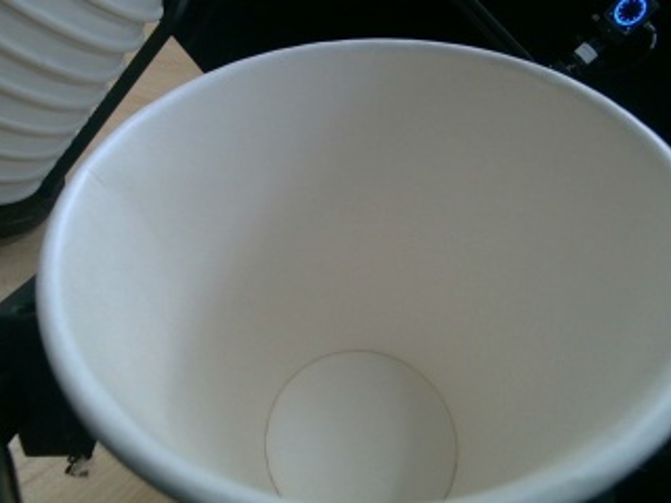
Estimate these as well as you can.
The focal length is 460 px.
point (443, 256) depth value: 11 cm
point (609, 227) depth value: 8 cm
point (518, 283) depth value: 10 cm
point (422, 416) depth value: 13 cm
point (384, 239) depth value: 12 cm
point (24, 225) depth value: 20 cm
